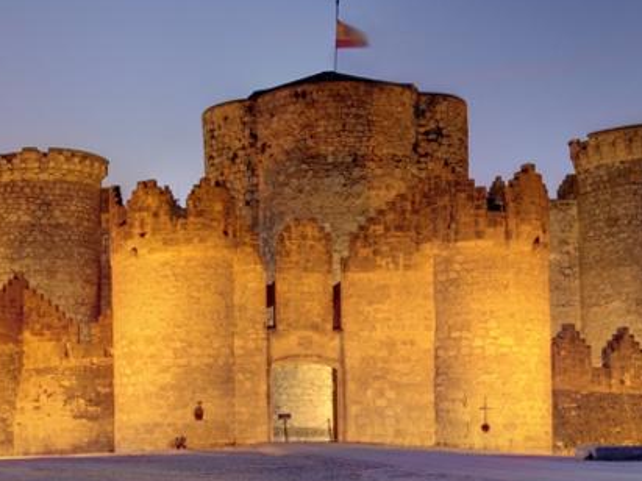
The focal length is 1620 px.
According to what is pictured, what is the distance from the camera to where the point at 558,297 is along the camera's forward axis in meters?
44.4

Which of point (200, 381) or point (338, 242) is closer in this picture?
point (200, 381)

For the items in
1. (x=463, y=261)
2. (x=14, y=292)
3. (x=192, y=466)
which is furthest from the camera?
(x=14, y=292)

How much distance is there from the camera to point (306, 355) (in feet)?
104

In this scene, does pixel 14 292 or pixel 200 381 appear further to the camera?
pixel 14 292

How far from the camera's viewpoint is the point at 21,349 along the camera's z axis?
35.9 m

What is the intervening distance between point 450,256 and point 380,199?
6422 millimetres

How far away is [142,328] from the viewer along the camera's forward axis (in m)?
31.3

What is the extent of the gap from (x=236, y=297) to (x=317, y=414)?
6884mm

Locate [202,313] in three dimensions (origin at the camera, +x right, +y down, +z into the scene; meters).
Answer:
(-2.27, 1.39, 30.99)

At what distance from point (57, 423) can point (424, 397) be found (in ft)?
28.2

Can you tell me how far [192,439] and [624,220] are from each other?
56.1 ft

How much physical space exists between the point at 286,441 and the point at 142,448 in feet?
9.27

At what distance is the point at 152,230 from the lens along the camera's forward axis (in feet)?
103

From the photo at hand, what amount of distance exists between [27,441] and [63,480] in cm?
1643

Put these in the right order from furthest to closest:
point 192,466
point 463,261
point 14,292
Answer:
point 14,292 → point 463,261 → point 192,466

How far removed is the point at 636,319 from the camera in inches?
1689

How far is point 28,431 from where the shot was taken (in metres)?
35.1

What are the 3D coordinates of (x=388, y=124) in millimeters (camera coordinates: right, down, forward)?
(1528, -2647, 36943)

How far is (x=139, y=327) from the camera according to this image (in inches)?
1235

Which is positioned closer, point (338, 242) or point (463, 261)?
point (463, 261)

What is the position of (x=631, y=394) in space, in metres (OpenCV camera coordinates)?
(6.92, 3.42, 36.05)

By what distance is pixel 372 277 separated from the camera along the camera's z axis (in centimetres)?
3176
